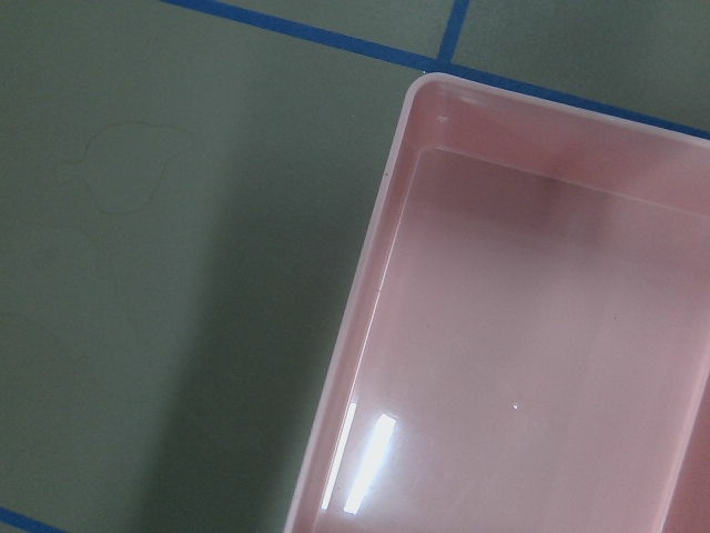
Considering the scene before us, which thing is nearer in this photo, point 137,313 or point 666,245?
point 666,245

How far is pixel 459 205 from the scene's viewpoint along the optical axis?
0.347 meters

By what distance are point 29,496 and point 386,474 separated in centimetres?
26.4

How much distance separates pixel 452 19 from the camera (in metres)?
0.349

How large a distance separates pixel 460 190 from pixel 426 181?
24 mm

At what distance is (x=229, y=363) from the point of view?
0.362 meters

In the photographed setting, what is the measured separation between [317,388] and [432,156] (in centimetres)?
17.8

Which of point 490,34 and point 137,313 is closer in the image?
point 490,34

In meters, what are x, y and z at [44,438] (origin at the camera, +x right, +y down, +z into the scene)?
(-0.228, 0.127, 0.375)

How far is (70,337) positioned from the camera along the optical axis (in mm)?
373

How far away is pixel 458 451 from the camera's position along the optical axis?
1.133ft

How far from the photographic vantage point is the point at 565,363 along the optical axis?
1.114 ft

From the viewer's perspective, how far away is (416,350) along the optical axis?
34.9 centimetres

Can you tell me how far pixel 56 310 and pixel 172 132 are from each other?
0.509 ft

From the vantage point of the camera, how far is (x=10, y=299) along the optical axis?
14.87 inches

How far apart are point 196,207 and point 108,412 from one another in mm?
162

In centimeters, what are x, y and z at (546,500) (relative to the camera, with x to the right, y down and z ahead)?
(12.6, 15.6, 34.0)

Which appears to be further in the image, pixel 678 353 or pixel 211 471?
pixel 211 471

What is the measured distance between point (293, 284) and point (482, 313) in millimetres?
130

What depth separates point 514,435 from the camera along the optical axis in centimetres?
34.2

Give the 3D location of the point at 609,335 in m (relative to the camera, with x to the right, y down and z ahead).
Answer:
(0.166, 0.047, 0.337)
